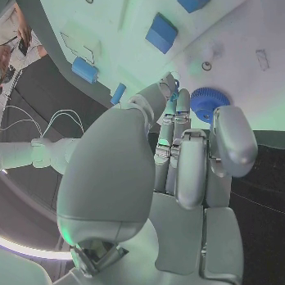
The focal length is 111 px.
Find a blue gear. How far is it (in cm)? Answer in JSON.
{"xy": [209, 102], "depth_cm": 11.4}
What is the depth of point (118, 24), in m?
0.10
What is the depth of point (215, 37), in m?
0.07
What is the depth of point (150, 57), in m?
0.13
